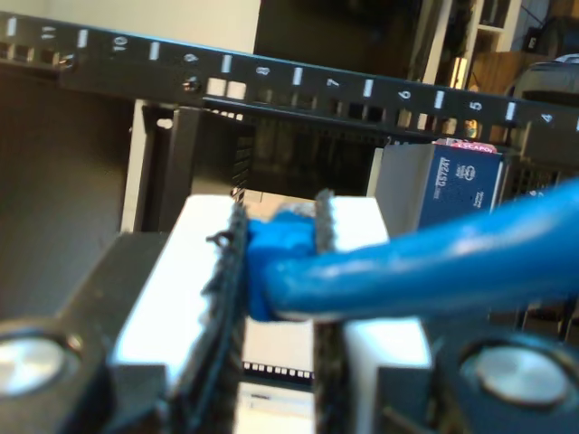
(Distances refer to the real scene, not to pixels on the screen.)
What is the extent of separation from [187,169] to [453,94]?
6.98 inches

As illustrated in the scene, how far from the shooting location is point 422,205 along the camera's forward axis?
1.207 ft

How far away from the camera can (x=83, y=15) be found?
1.758 meters

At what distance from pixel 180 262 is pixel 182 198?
289 millimetres

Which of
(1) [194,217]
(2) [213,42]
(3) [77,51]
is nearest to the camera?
(1) [194,217]

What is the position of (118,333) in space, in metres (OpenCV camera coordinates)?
(-0.020, 0.014, 0.064)

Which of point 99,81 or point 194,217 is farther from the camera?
point 99,81

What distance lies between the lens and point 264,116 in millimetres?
353

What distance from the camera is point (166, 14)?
1.759 metres

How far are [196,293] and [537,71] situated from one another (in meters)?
1.739

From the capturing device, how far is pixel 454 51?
1860 mm

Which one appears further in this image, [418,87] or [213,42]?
[213,42]

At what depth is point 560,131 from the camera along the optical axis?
1.123 ft

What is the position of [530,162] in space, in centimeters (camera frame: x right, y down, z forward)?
(14.5, -3.3, 34.5)

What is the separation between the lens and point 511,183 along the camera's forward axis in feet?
1.185

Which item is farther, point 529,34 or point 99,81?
point 529,34

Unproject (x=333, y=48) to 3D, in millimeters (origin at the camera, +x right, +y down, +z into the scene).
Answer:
(122, -549, 1821)

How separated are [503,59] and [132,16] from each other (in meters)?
1.210

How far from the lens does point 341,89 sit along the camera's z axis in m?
0.349

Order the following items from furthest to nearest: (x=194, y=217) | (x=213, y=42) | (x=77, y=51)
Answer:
(x=213, y=42) → (x=77, y=51) → (x=194, y=217)

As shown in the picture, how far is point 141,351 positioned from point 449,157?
32.9cm

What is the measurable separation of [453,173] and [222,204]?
293 millimetres

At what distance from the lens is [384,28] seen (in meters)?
1.814
